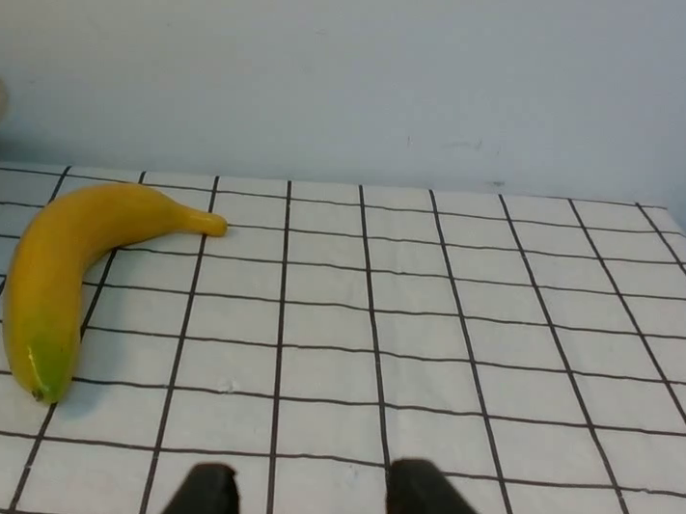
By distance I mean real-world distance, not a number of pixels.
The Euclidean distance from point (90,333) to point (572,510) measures 230 mm.
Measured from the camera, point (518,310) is 472 mm away.
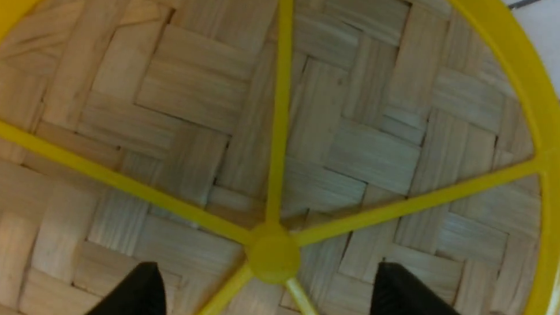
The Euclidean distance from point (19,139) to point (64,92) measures 18 mm.
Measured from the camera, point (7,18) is 148 mm away.
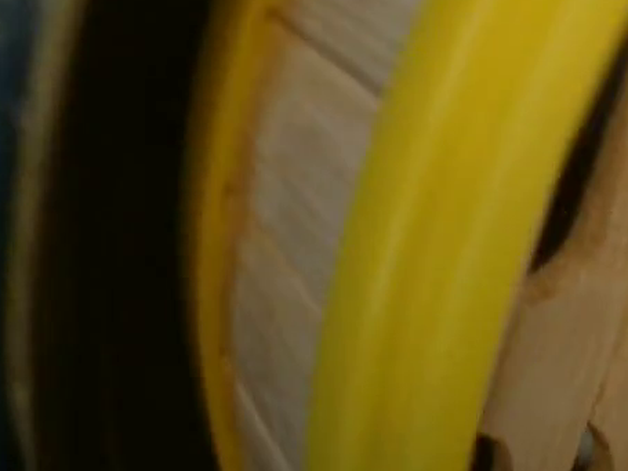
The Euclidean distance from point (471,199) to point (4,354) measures 46 mm.
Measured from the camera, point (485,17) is 72 mm away.
